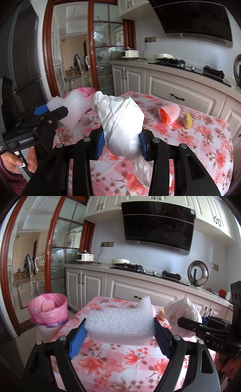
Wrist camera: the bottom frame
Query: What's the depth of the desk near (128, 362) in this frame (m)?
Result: 0.242 meters
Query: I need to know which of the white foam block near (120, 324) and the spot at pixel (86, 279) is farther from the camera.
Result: the spot at pixel (86, 279)
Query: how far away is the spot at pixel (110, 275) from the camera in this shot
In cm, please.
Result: 88.1 centimeters
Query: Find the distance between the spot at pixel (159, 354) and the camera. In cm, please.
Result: 26.8 centimeters
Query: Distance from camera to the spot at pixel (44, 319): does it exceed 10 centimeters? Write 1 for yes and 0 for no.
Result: 1
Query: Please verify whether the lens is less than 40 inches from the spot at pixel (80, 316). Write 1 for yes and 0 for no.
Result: 1
